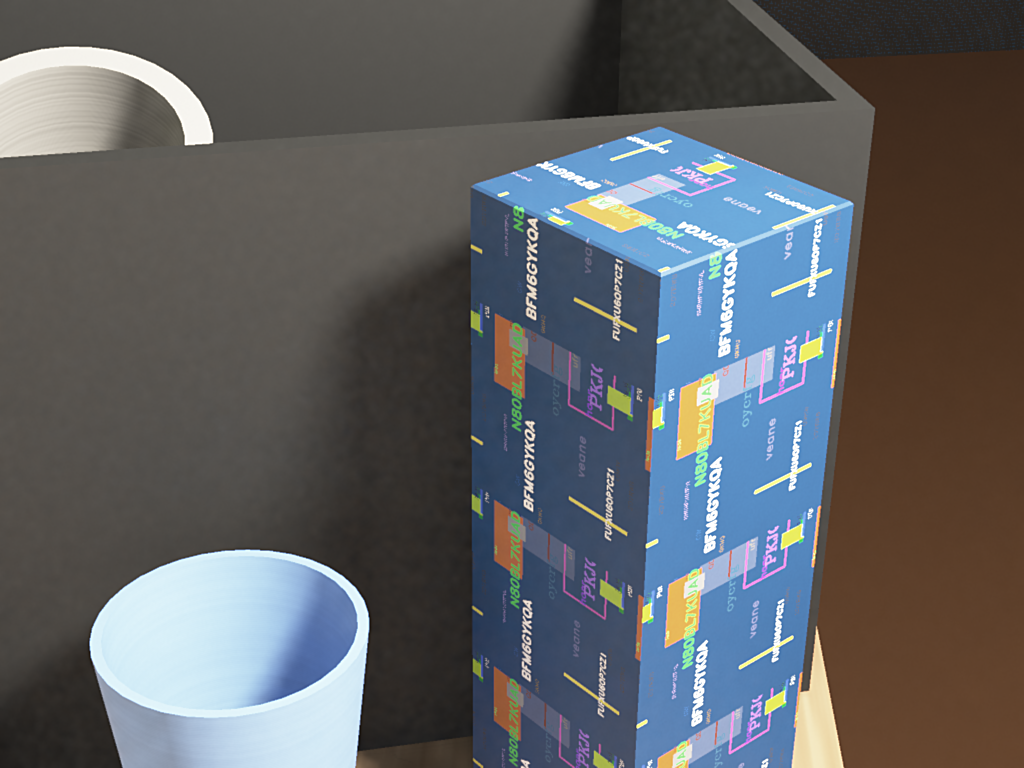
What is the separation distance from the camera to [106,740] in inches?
22.59

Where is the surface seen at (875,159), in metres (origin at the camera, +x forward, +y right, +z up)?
(3.641, 0.757, 0.468)

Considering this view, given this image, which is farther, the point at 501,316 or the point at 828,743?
the point at 828,743

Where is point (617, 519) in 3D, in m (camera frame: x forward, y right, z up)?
(0.459, 0.028, -0.036)

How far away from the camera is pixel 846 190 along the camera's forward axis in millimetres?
533

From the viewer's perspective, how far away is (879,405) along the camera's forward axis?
272.9 centimetres

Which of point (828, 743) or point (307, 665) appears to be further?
point (828, 743)

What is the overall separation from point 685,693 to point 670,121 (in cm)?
16.5

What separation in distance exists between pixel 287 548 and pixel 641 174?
173 millimetres

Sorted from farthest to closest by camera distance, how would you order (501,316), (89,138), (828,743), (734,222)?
(89,138), (828,743), (501,316), (734,222)

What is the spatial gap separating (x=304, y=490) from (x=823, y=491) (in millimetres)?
174

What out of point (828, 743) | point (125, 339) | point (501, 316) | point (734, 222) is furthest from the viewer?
point (828, 743)

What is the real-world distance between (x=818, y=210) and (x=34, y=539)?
25.6 cm

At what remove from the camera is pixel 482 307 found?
1.564 ft

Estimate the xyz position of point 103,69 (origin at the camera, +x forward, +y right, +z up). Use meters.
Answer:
(0.627, -0.147, 0.113)

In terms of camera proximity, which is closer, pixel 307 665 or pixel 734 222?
pixel 734 222

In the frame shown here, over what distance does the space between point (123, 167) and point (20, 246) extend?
0.037 m

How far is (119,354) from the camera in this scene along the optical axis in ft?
1.669

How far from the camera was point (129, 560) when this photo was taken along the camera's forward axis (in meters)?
0.543

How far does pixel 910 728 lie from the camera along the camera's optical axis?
2.054 m

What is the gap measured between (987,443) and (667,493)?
2282 millimetres

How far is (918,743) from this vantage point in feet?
6.661

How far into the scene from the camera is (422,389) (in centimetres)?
53.5
